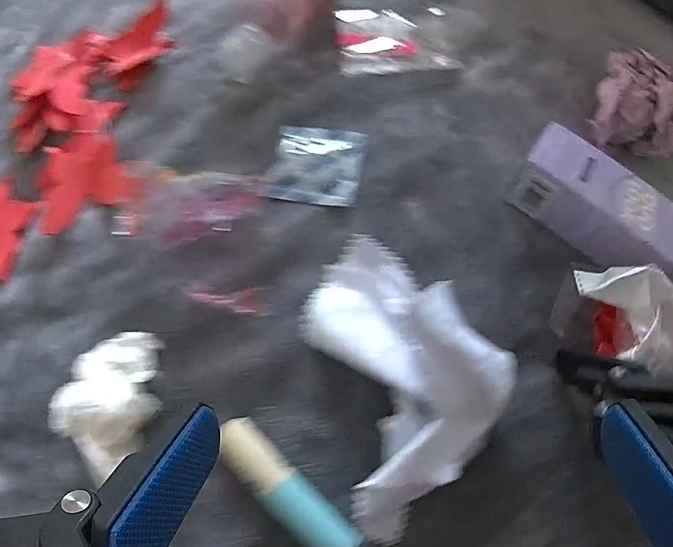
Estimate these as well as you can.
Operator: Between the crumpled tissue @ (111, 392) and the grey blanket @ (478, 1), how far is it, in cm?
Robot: Looks like 33.5cm.
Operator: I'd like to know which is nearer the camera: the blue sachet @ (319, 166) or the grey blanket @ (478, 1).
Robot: Should be the blue sachet.
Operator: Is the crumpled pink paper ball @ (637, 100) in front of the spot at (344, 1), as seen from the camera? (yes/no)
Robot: Yes.
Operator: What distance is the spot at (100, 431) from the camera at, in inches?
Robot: It's 6.2in away.
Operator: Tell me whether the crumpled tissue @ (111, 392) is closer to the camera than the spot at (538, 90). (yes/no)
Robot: Yes.
